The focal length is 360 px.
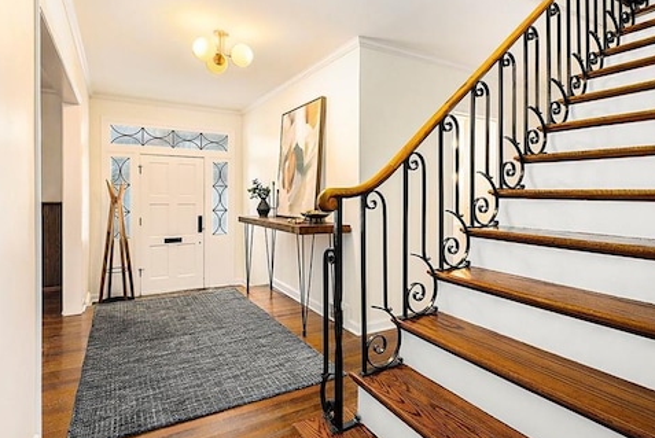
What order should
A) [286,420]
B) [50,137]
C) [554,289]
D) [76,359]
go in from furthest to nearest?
1. [50,137]
2. [76,359]
3. [286,420]
4. [554,289]

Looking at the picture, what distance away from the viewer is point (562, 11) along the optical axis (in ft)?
10.3

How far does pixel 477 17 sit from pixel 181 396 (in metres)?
3.45

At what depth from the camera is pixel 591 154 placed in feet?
6.39

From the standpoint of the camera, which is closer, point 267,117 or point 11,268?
point 11,268

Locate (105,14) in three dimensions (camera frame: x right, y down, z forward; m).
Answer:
(-1.68, -1.54, 2.50)

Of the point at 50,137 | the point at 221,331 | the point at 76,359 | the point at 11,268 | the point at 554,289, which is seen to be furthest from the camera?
the point at 50,137

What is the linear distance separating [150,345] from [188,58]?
8.67 feet

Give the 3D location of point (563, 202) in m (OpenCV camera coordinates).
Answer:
(1.19, -0.09, 1.95)

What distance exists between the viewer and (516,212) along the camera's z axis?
212 cm

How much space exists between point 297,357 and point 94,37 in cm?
315

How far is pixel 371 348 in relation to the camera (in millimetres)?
2949

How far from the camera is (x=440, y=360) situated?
1.66 meters

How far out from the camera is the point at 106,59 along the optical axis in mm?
3308

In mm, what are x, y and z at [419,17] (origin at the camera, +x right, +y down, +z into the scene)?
(708, -1595, 2815)

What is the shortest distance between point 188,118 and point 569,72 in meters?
4.28

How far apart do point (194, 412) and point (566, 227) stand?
2.23 metres

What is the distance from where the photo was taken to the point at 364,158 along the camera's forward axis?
3265 millimetres

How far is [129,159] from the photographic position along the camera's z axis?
14.6ft

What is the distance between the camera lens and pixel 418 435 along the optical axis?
1416 mm

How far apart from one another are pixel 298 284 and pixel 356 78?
2383mm

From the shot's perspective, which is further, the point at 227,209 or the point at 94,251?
the point at 227,209

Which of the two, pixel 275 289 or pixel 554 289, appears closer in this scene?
pixel 554 289
